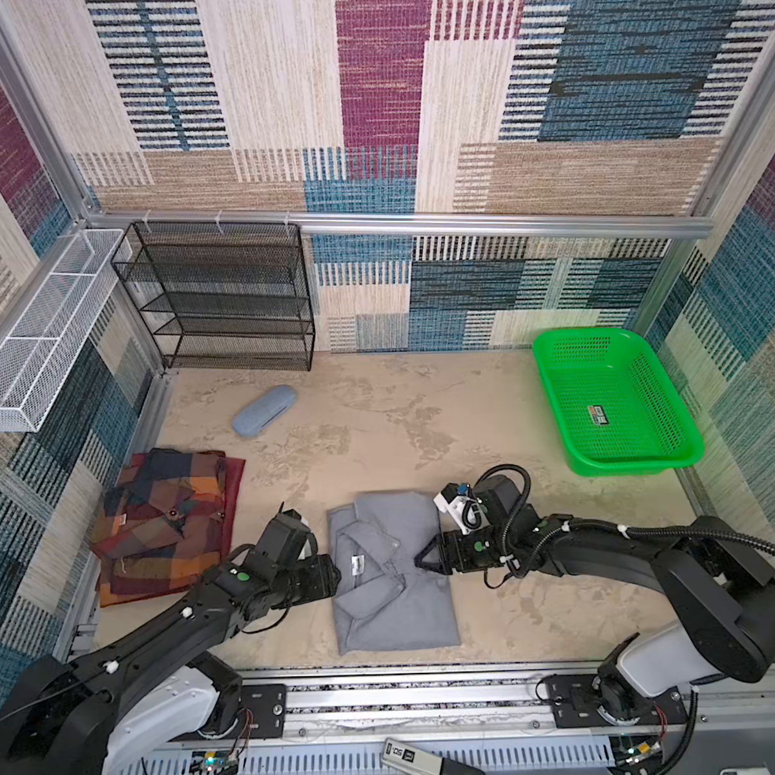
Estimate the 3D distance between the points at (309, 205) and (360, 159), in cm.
13.7
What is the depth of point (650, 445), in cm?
105.3
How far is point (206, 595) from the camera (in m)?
0.58
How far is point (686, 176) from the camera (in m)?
0.93
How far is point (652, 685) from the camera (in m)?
0.61
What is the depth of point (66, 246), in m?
0.88
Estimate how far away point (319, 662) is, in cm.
80.2
